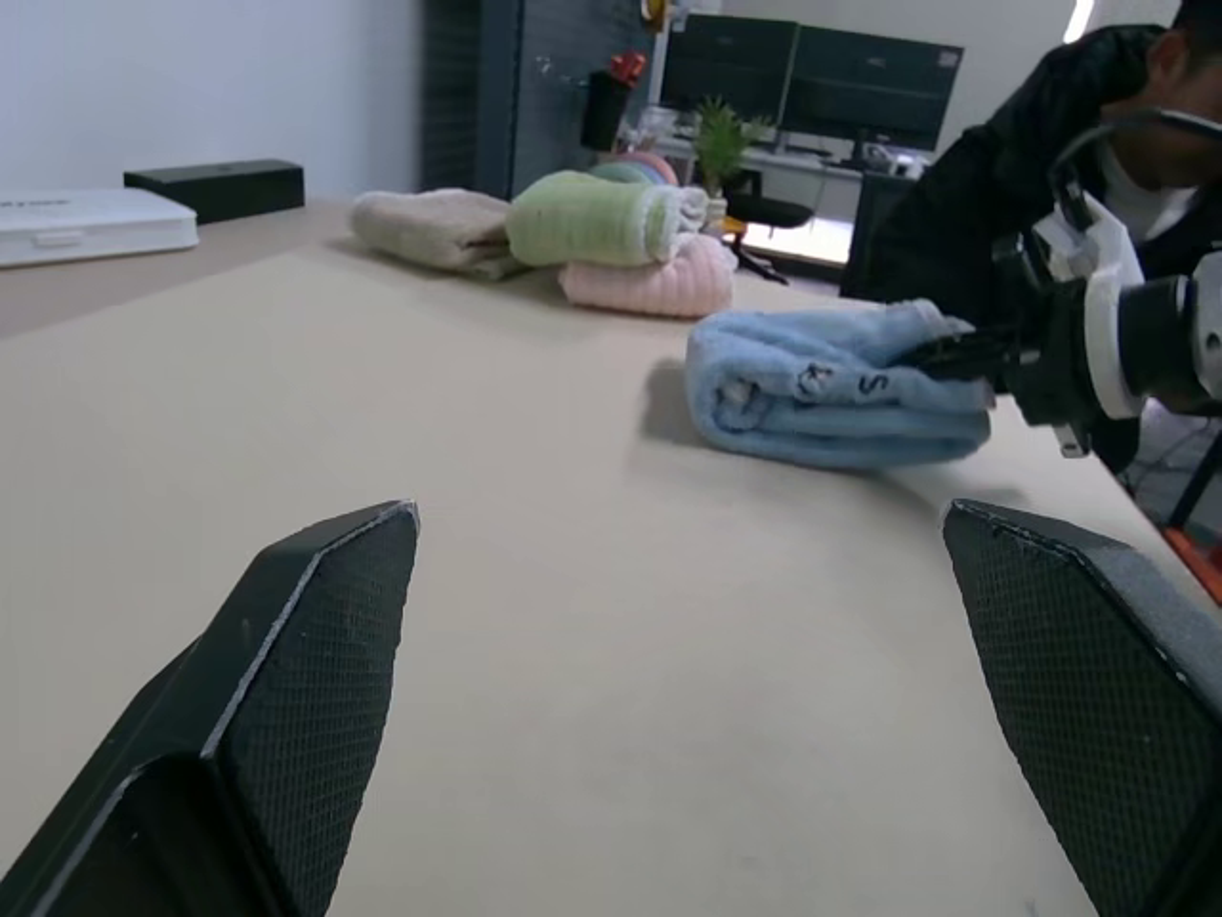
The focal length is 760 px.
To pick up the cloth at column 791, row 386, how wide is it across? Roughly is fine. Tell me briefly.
Probably around 0.13 m.
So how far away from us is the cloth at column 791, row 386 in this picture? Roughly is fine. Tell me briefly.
Somewhere near 0.36 m.
